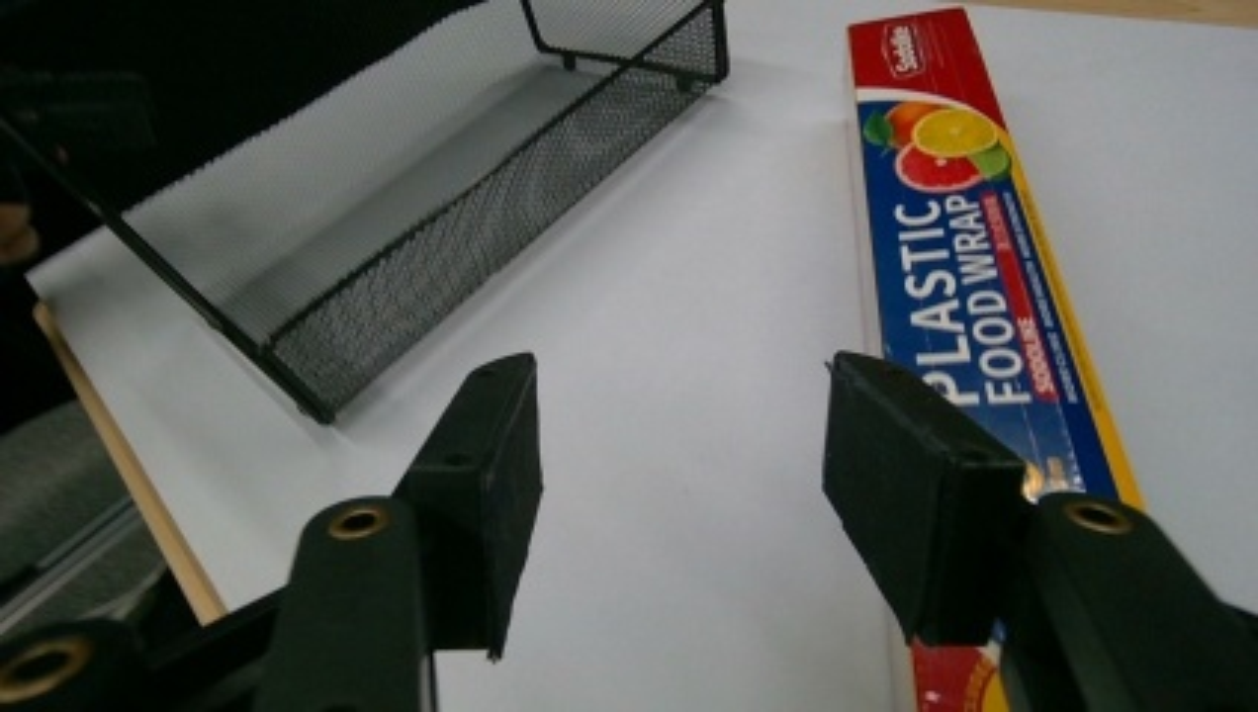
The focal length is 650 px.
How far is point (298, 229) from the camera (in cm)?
41.1
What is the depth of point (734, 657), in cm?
19.4
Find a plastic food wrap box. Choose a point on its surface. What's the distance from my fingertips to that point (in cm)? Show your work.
Where the fingertips would meet: at (679, 393), depth ~ 11.2 cm
Plastic food wrap box: at (962, 286), depth ~ 19.1 cm
Forward = object depth - fingertip depth = 19.1 - 11.2 = 7.9 cm
Right of the fingertips ~ 9.1 cm
Down from the fingertips ~ -2.7 cm
Distance = sqrt(forward**2 + right**2 + down**2) = sqrt(7.9**2 + 9.1**2 + (-2.7)**2) = 12.3 cm
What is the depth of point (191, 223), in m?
0.448
